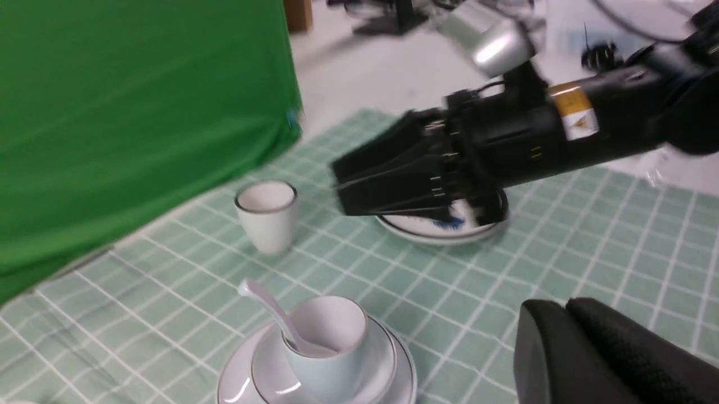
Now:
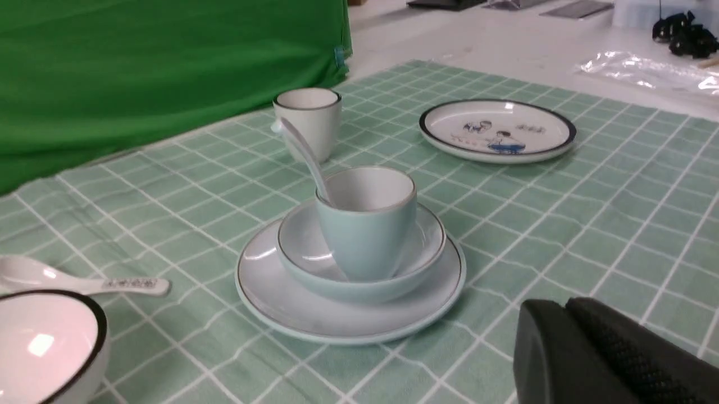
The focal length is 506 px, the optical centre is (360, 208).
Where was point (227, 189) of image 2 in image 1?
[199, 292]
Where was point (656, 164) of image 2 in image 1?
[579, 232]
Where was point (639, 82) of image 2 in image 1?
hidden
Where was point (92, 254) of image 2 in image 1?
[83, 385]
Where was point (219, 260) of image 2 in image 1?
[199, 381]
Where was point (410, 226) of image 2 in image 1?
[367, 357]
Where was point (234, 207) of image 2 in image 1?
[207, 314]
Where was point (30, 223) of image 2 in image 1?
[19, 351]
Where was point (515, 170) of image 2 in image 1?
[457, 248]
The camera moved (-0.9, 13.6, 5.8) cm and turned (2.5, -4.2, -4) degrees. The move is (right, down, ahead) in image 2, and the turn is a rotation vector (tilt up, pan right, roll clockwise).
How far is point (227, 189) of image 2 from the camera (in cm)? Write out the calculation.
In image 1: (199, 292)
Lens distortion: small
Corrected for the turn = (199, 292) rotated by (-2.5, 4.2, 4) degrees = (232, 303)
Parallax in y = 303 − 189 = 114 px
Pixels from centre = 303 − 208 = 95 px
Depth = (focal length × move down − pixels from centre × move ahead) ÷ parallax = (506 × 13.6 − 95 × 5.8) ÷ 114 = (6881.6 − 551) ÷ 114 = 6330.6 ÷ 114 = 55.5 cm
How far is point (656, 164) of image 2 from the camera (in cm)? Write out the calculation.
In image 1: (579, 232)
Lens distortion: small
Corrected for the turn = (579, 232) rotated by (-2.5, 4.2, 4) degrees = (622, 273)
Parallax in y = 273 − 164 = 109 px
Pixels from centre = 273 − 208 = 65 px
Depth = (focal length × move down − pixels from centre × move ahead) ÷ parallax = (506 × 13.6 − 65 × 5.8) ÷ 109 = (6881.6 − 377) ÷ 109 = 6504.6 ÷ 109 = 59.7 cm
